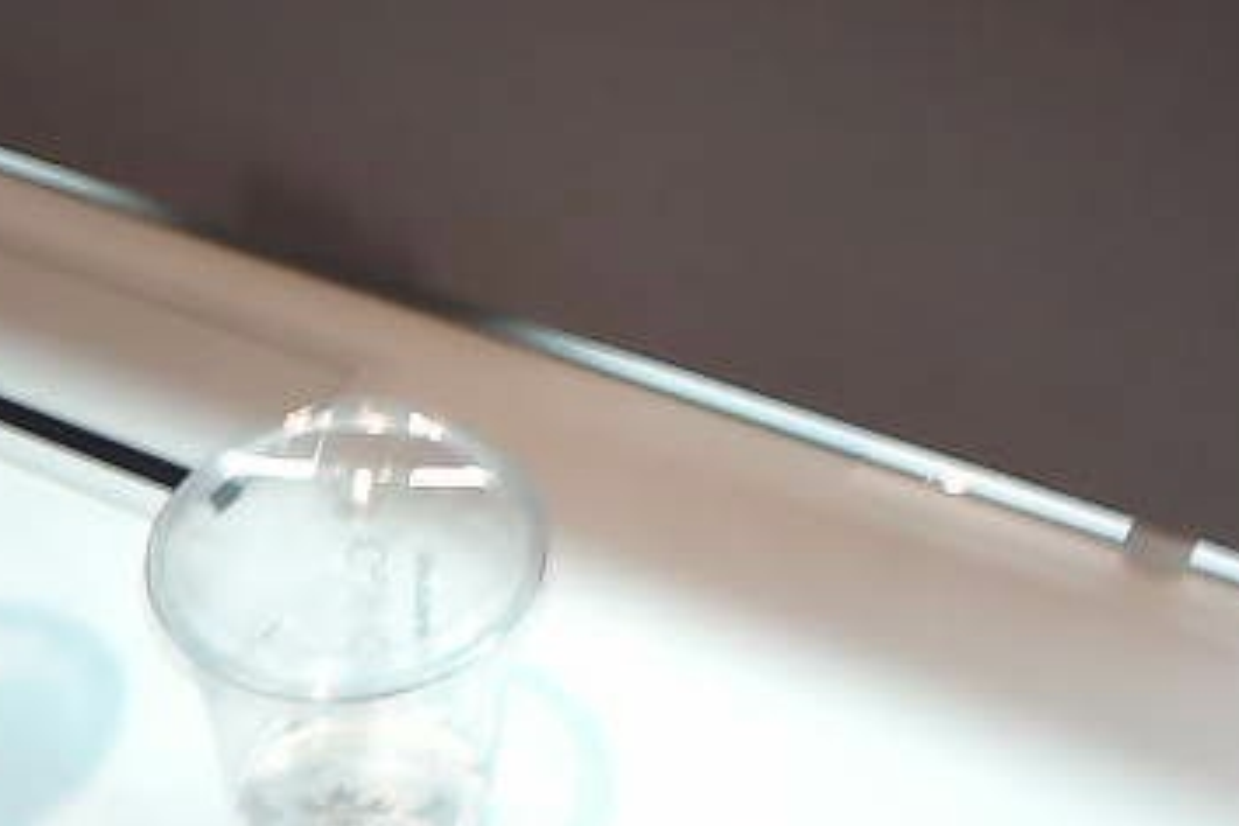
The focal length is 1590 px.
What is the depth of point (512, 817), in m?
0.494
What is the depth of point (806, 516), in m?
0.604
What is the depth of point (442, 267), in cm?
65.8
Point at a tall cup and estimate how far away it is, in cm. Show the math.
Location: (344, 638)
Endpoints: (212, 725), (531, 609)
Apparent size = sqrt((531 - 212)^2 + (725 - 609)^2) = 339 px
True size ≈ 8.0 cm
Distance = focal length * true size / apparent size = 1590 * 8.0 / 339 = 37.5 cm
